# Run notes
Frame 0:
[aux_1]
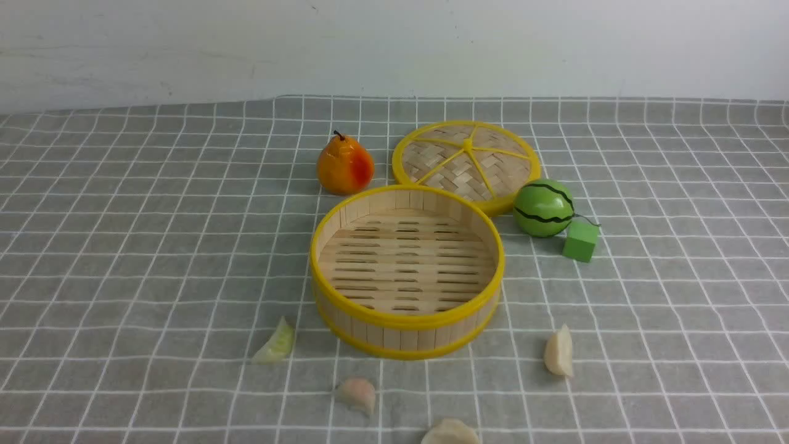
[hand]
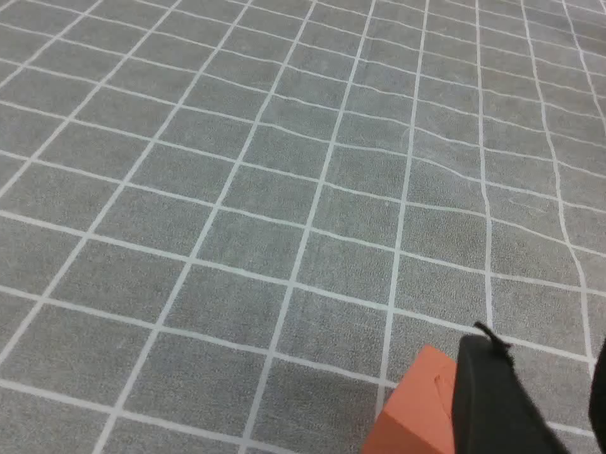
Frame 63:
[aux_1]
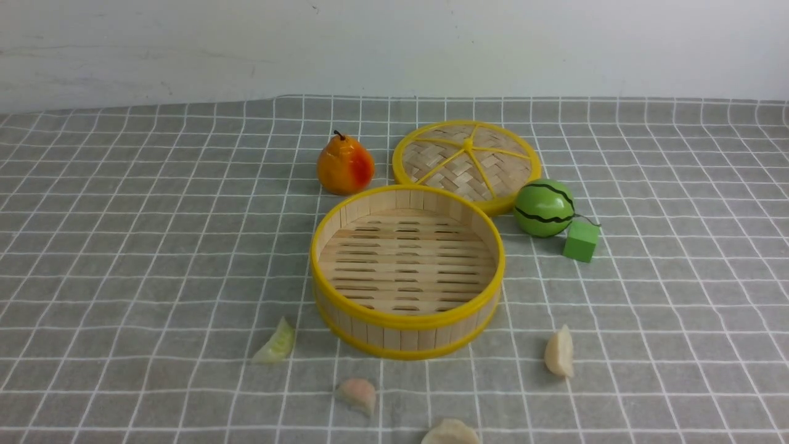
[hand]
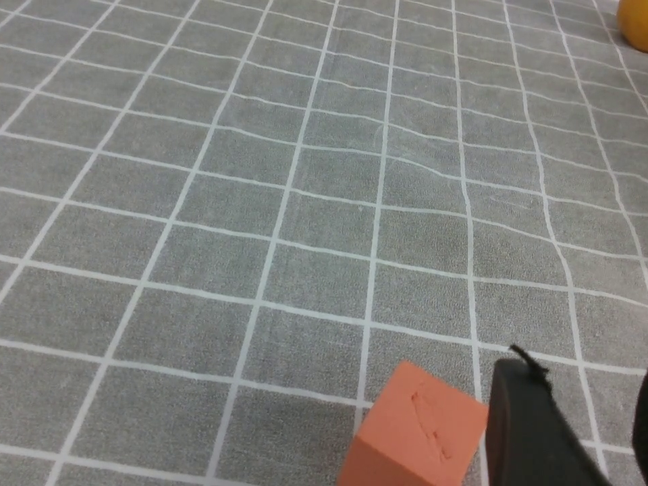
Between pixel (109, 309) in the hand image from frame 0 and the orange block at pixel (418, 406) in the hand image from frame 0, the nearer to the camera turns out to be the orange block at pixel (418, 406) in the hand image from frame 0.
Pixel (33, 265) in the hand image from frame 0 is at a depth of 243 mm.
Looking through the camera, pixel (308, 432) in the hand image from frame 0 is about 210 mm away.
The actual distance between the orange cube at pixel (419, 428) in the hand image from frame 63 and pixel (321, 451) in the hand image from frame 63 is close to 42 mm.
